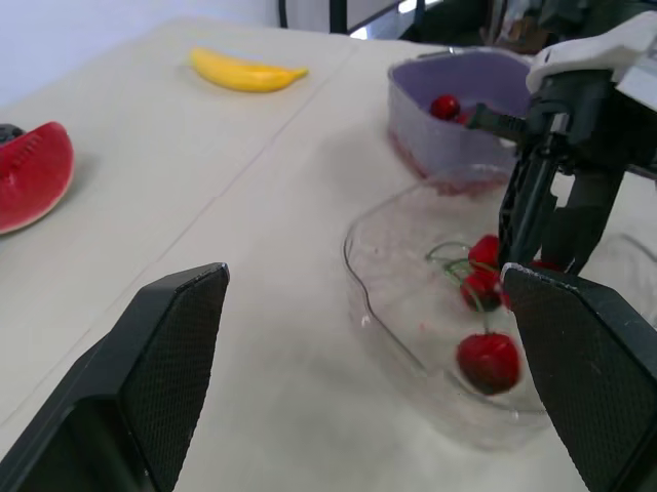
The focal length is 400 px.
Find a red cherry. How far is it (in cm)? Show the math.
Position in the image: (487, 358)
Opposite edges: (488, 333), (488, 395)
Span in pixels = 395 - 333 = 62 px
Physical span ≈ 3.7 cm
Depth = focal length × physical span / span in pixels = 400 × 3.7 / 62 = 23.9 cm
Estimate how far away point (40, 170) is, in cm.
37.8
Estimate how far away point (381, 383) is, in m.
0.254
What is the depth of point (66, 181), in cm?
39.4
